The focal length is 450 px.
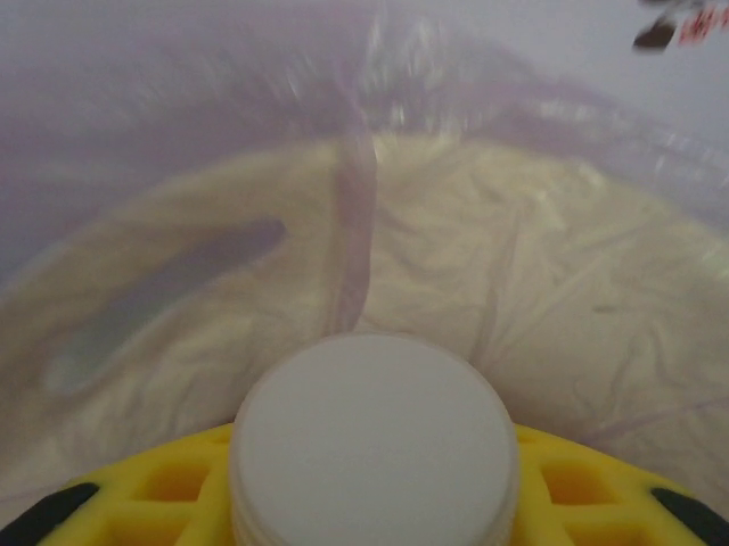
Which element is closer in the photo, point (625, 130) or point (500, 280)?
point (625, 130)

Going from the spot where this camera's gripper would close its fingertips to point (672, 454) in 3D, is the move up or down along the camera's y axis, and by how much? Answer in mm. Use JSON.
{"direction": "down", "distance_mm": 45}

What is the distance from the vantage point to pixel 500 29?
0.798 feet

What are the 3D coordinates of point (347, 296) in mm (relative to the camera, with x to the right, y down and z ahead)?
(-8, 11, 217)

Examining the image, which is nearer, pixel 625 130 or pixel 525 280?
pixel 625 130

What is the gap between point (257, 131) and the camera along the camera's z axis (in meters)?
0.132

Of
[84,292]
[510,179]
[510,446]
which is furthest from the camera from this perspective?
[510,179]

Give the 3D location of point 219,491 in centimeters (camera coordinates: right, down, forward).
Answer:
(-2.0, 3.1, 6.2)

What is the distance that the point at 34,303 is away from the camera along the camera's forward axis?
0.115m

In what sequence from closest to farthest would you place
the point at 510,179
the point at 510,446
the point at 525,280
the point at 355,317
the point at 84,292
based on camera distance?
the point at 510,446 → the point at 84,292 → the point at 510,179 → the point at 525,280 → the point at 355,317

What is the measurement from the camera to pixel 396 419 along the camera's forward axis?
0.065 meters

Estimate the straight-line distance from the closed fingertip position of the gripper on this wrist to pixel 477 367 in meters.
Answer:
0.179

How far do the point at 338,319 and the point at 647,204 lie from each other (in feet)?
0.480

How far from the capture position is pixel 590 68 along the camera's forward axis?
276mm

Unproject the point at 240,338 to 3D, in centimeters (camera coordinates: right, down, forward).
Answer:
(-5.8, 3.1, 20.9)

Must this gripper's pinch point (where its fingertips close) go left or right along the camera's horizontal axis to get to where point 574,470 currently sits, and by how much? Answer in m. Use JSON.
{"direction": "right", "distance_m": 0.032}

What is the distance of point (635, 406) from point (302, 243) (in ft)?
0.516

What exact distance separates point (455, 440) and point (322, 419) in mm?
19

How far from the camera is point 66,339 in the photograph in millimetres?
130

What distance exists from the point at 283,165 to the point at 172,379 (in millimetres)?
112

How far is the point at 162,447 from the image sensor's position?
0.239ft

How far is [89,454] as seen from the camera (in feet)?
0.532

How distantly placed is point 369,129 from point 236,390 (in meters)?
0.168

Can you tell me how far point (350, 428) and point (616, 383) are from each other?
0.173 meters

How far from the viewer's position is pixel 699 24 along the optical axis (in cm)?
26.0

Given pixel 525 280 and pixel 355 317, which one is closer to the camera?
pixel 525 280

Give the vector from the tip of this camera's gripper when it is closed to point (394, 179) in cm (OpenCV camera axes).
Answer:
(0.9, -6.2, 5.7)
